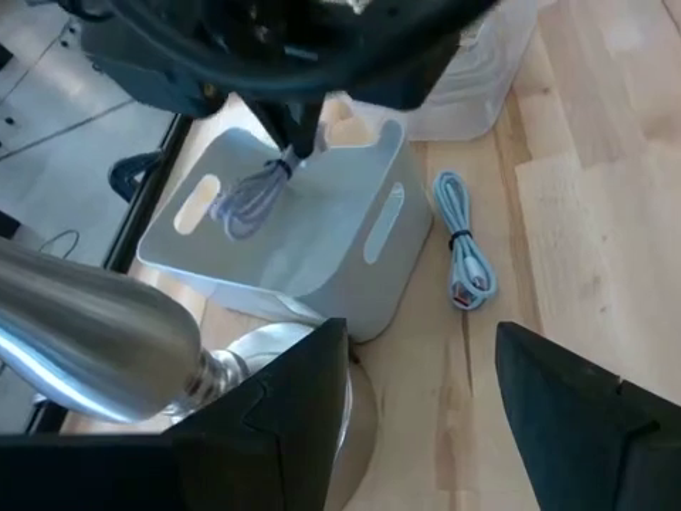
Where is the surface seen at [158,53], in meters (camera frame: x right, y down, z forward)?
(-0.063, -0.070, 0.165)

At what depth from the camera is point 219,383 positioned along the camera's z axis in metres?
0.239

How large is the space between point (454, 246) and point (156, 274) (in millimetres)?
313

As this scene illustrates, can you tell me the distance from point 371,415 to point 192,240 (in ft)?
0.704

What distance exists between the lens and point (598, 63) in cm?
35.4

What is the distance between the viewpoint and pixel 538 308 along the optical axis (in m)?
0.265

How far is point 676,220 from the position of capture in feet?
0.830

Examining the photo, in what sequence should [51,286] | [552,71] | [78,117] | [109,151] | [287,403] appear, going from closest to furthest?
[287,403] < [51,286] < [552,71] < [109,151] < [78,117]

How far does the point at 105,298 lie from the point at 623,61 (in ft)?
1.278

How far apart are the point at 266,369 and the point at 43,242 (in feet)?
10.943

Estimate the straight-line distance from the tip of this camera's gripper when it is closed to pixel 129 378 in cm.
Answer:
14.0

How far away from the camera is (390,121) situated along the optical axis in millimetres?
303

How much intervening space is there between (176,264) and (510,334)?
0.331 meters

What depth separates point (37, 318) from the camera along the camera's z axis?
172mm

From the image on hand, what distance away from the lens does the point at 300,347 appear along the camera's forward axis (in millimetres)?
91

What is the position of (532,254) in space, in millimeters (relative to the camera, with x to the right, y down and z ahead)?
(124, 0, 287)

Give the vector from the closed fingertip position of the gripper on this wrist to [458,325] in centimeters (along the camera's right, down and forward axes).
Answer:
(5.5, 2.4, 17.6)

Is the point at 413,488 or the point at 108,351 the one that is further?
the point at 413,488

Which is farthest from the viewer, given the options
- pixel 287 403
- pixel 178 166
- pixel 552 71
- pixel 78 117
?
pixel 78 117

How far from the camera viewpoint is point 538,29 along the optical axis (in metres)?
0.414

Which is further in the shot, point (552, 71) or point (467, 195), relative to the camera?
point (552, 71)

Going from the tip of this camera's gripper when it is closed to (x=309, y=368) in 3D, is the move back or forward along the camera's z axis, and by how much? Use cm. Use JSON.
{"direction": "back", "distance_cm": 2.8}

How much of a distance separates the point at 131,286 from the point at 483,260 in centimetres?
20.1

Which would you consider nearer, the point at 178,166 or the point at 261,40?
the point at 261,40

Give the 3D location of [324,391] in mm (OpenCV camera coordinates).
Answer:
(-3, 24, 83)

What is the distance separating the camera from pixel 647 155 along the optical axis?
0.286m

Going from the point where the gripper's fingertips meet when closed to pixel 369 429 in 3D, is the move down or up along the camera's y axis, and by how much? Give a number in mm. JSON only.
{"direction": "down", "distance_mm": 81}
